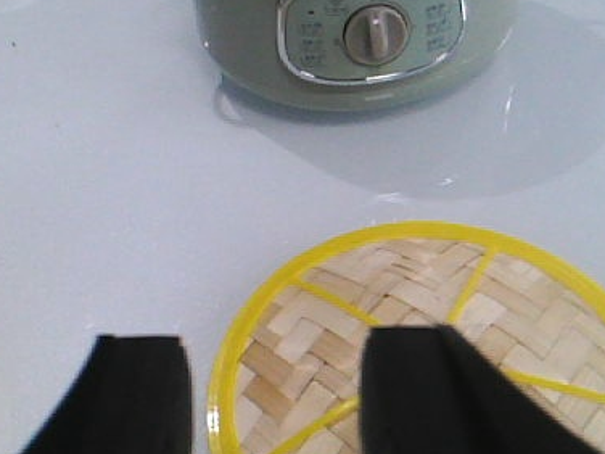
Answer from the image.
Q: Is it more than 30 cm from the camera to point (55, 126)? Return a boolean.
A: true
Q: Who's closer to the camera, point (383, 313) or point (459, 193)?
A: I'd say point (383, 313).
Q: Point (583, 16) is how far from the camera (cm)?
A: 63.4 cm from the camera.
Q: closer one? point (354, 298) / point (193, 245)
A: Going with point (354, 298).
Q: Say the depth of point (5, 293). In cm, please.
A: Around 48.9 cm.
